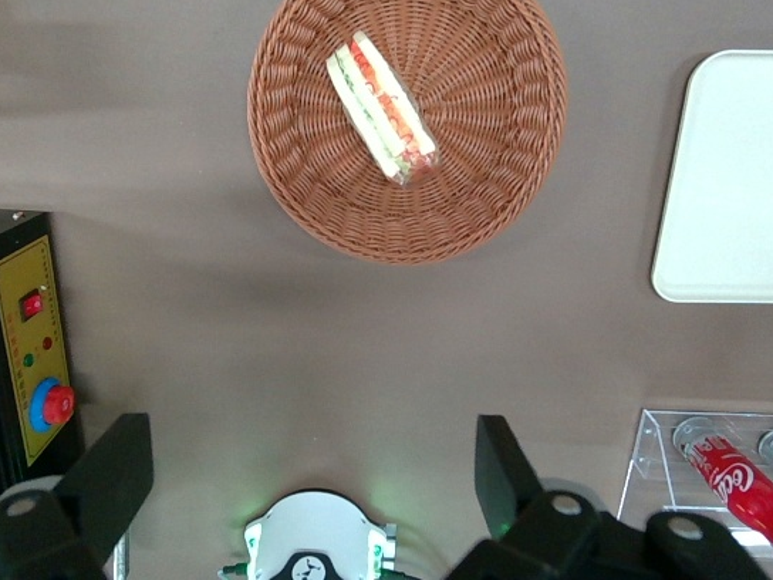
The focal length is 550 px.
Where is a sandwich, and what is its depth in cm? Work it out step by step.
Location: (381, 107)
Edges: (353, 124), (406, 92)
Size in pixels = sqrt((406 - 353)**2 + (124 - 92)**2) = 62 px
Actual size ~ 5.2 cm
Depth = focal length * actual size / size in pixels = 550 * 5.2 / 62 = 46.1 cm
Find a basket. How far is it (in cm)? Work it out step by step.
Location: (496, 182)
Edges: (247, 101), (566, 101)
Size in pixels = 566 - 247 = 319 px
Actual size ~ 29.0 cm
Depth = focal length * actual size / size in pixels = 550 * 29.0 / 319 = 50.0 cm
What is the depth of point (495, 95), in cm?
54.0
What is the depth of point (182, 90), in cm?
55.7
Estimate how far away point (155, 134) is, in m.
0.57
